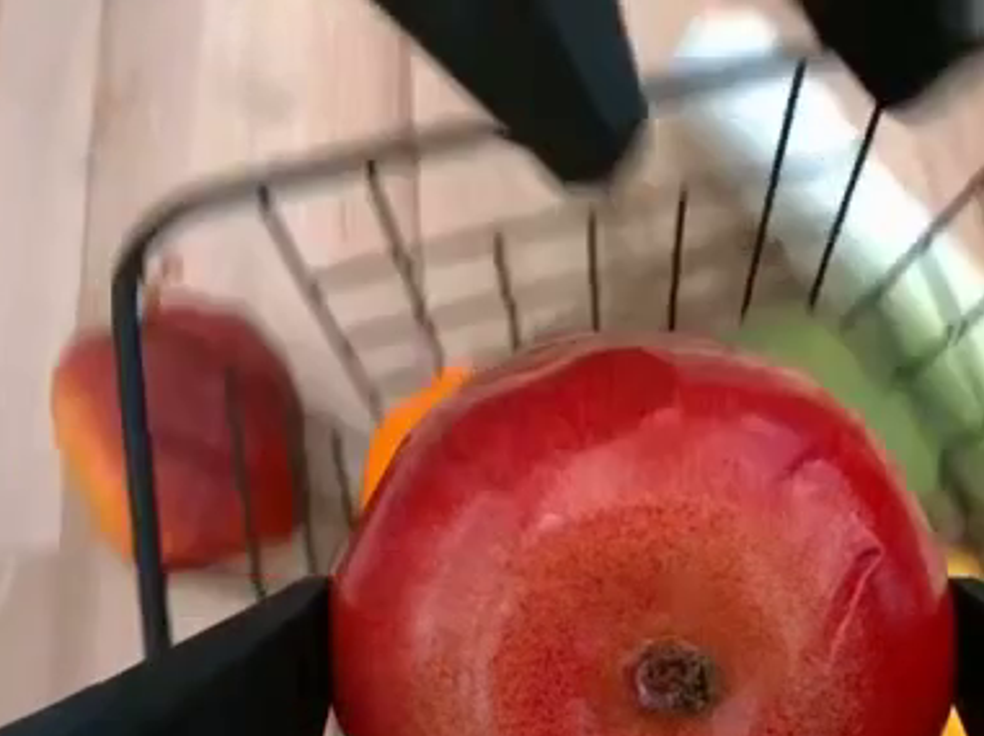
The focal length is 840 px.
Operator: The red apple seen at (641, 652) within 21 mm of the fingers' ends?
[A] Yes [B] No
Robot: [B]
